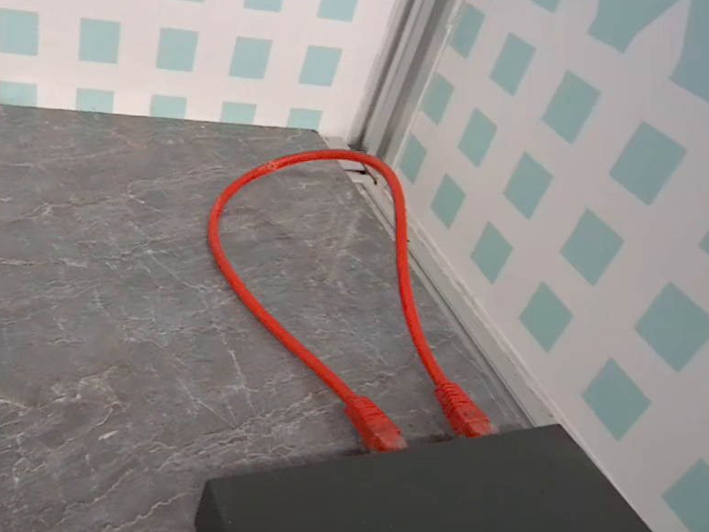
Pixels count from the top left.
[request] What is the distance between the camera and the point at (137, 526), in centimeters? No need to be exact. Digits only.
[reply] 21
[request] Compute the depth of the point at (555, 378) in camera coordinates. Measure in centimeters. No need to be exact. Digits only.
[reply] 43
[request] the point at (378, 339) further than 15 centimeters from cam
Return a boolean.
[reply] True
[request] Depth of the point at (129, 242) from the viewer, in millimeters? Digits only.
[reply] 328
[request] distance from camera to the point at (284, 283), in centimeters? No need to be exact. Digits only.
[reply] 35
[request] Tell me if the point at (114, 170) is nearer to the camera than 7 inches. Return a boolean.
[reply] False
